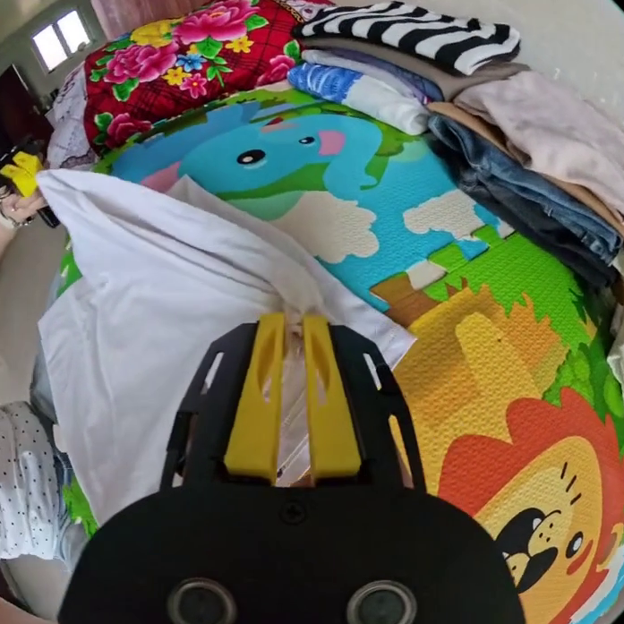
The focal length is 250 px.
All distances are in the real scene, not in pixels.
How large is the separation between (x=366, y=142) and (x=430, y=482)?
606mm

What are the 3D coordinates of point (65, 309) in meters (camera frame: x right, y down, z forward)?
(-0.422, -0.009, 0.304)

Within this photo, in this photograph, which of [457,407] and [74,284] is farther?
[74,284]

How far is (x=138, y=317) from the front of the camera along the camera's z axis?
286 millimetres

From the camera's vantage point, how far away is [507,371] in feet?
0.830

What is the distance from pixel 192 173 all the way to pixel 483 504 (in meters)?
0.747

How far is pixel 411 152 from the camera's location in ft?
1.502

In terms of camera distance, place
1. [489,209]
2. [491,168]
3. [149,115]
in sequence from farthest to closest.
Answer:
[149,115] → [489,209] → [491,168]

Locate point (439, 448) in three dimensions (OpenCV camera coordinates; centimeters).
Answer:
(13.6, 14.1, 22.4)

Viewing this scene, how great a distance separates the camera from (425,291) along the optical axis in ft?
1.014

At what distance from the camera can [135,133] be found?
60.3 centimetres

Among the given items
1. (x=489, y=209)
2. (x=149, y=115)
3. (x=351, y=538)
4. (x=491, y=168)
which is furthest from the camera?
(x=149, y=115)

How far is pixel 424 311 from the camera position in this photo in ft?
0.975

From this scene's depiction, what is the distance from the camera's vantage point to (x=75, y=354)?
27.1 cm

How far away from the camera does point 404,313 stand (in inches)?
11.69

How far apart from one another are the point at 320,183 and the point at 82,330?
0.467 metres

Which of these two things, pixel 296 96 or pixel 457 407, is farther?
pixel 296 96

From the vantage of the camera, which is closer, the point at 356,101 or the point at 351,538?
the point at 351,538

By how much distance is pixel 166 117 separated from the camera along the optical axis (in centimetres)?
62.4

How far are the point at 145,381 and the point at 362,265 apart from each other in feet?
1.029

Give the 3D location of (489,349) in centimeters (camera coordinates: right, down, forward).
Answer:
(22.1, 4.4, 26.8)

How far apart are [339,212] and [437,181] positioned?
0.717 ft

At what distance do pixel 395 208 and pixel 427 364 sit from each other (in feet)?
0.840
